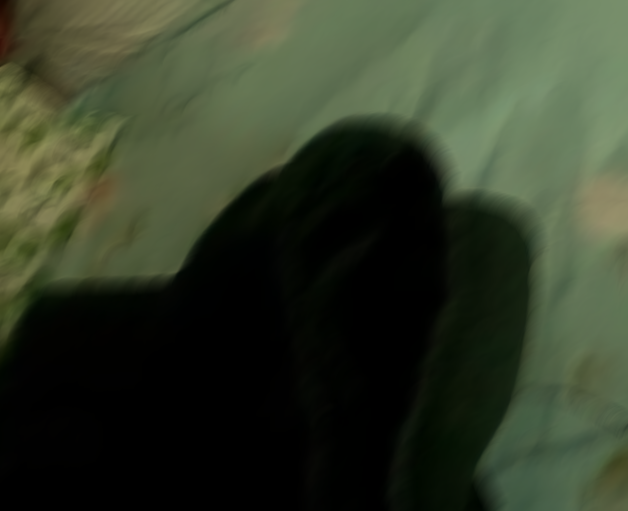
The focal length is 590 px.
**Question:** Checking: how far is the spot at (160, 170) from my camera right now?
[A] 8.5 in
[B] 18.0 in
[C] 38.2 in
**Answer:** [B] 18.0 in

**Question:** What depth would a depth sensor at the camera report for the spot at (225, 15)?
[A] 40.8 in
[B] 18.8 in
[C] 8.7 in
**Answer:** [B] 18.8 in

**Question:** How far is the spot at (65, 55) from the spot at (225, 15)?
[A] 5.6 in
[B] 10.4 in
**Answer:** [B] 10.4 in

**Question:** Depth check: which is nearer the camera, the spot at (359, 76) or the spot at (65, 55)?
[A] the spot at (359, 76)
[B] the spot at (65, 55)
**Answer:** [A] the spot at (359, 76)

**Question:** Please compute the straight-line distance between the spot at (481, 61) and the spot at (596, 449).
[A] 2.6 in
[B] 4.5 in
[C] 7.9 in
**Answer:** [C] 7.9 in

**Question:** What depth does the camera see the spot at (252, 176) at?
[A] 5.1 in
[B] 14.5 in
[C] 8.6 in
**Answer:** [B] 14.5 in

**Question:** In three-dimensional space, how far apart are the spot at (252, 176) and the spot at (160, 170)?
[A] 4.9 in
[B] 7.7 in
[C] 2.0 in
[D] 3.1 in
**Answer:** [A] 4.9 in

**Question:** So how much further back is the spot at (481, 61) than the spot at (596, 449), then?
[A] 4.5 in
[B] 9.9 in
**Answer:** [A] 4.5 in

